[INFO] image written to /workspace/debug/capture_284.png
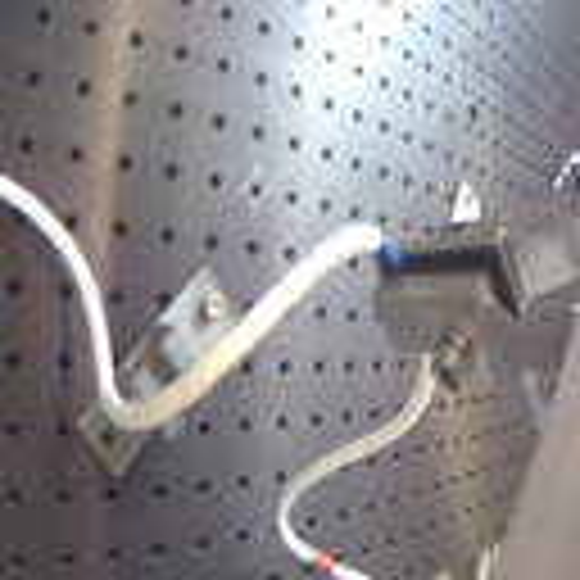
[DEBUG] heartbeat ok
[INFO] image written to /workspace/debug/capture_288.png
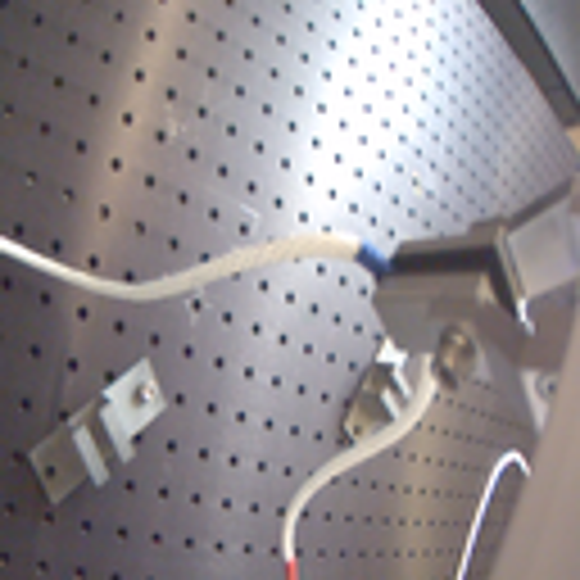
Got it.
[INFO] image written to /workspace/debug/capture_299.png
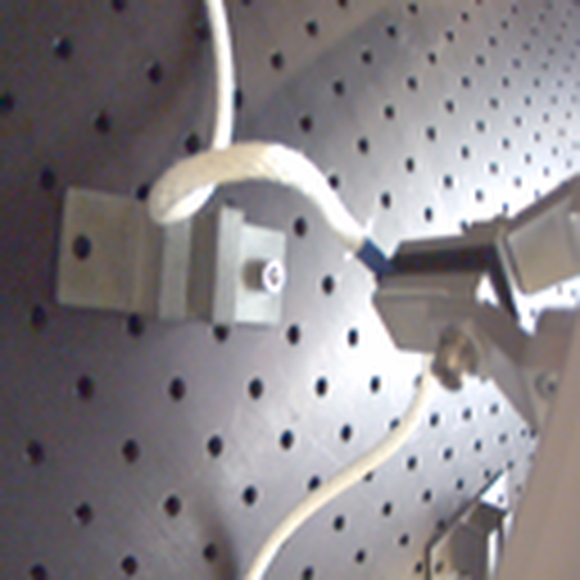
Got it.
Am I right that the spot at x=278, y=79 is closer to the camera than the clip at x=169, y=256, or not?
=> no
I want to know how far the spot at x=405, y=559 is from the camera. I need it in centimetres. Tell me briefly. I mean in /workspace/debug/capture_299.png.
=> The camera depth at the spot at x=405, y=559 is 25.6 cm.
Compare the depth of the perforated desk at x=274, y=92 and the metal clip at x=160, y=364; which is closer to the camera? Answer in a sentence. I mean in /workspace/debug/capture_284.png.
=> The nearer to the camera, of the perforated desk at x=274, y=92 and the metal clip at x=160, y=364, is the metal clip.
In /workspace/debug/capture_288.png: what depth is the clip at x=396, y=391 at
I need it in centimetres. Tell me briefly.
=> The camera depth at the clip at x=396, y=391 is 40.2 cm.
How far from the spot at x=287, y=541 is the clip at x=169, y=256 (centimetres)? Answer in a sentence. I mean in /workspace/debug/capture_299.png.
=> distance from the clip at x=169, y=256 to the spot at x=287, y=541 is roughly 11.9 cm
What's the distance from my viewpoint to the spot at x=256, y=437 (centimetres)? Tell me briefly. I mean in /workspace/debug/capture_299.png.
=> The spot at x=256, y=437 is at a depth of 19.4 cm.
